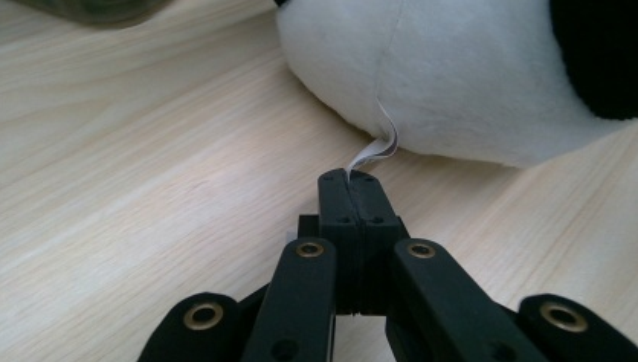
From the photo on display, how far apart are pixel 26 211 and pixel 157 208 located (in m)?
0.04

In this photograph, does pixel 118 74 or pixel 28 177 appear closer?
pixel 28 177

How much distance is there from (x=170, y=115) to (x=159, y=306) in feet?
0.25

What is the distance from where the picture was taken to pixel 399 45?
10.4 cm

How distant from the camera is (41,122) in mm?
130

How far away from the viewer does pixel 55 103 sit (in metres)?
0.14

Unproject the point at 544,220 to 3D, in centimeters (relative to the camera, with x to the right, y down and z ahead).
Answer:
(8.8, 1.5, 12.8)

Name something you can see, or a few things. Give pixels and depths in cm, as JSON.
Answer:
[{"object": "small white sewn-in tag", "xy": [376, 147], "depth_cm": 11.3}]

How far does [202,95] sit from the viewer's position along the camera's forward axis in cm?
14.6

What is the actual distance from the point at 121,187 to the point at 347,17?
0.325 feet

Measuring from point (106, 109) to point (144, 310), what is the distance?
8.7 cm

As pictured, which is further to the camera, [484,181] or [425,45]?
[484,181]

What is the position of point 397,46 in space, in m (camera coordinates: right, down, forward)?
(0.025, -0.042, 0.104)

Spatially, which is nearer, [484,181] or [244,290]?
[244,290]

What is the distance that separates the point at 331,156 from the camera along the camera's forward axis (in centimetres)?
13.5

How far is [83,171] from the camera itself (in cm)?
12.0

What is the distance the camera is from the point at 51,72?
5.72 inches

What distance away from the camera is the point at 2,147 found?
4.84 inches
